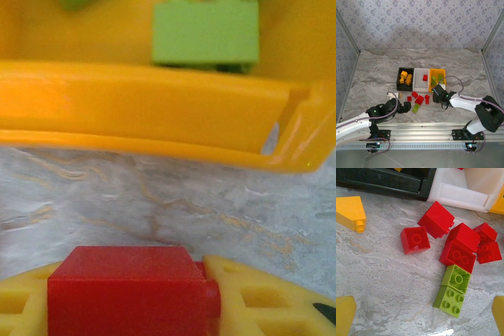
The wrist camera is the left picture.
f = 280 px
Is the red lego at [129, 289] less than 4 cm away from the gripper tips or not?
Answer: Yep.
